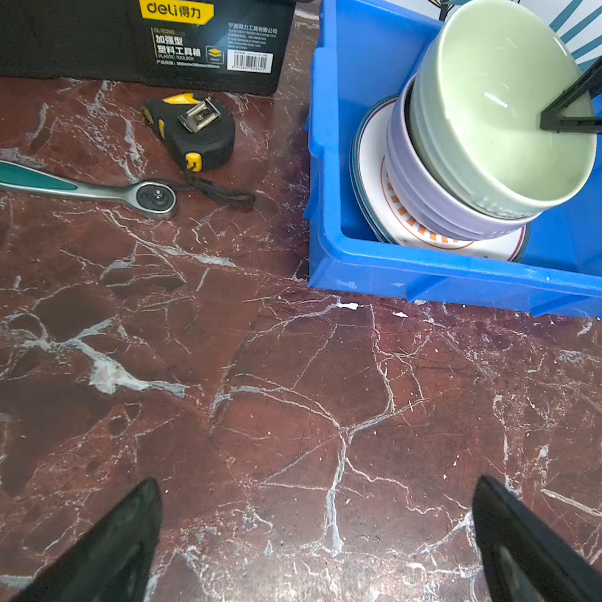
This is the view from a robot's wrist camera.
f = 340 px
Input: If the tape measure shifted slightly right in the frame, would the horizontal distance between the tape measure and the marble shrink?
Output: No.
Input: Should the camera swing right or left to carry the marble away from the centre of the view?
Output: Right.
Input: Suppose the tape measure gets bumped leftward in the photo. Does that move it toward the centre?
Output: No.
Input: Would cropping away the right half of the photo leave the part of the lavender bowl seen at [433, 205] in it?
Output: No.
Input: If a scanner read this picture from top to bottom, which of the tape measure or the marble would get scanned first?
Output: The tape measure.
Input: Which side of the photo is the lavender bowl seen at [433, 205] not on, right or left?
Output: Left.
